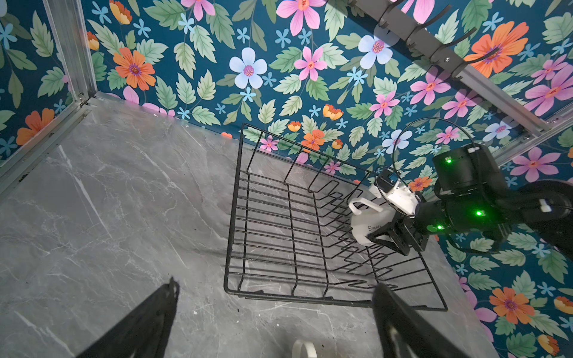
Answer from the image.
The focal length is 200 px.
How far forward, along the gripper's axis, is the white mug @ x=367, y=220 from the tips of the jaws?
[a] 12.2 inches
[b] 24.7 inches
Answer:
a
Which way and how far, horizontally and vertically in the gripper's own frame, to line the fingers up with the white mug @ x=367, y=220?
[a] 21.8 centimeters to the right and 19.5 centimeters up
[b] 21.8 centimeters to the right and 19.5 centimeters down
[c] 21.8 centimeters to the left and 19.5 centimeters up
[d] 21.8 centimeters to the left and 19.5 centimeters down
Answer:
b
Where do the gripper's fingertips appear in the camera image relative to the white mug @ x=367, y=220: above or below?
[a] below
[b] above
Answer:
a
